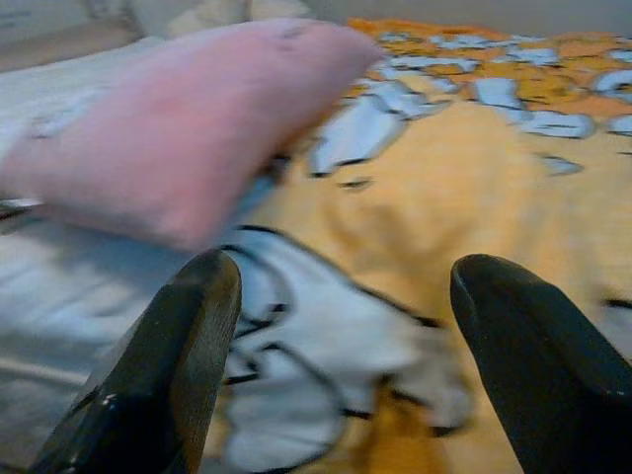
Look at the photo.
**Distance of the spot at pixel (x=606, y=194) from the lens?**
Roughly 35.9 cm from the viewpoint.

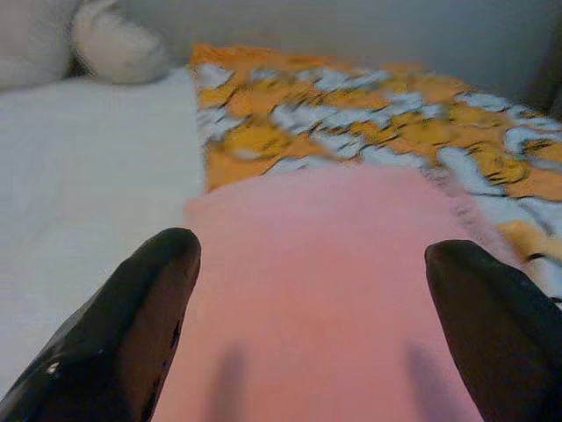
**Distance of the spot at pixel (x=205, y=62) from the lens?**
Roughly 90.6 cm from the viewpoint.

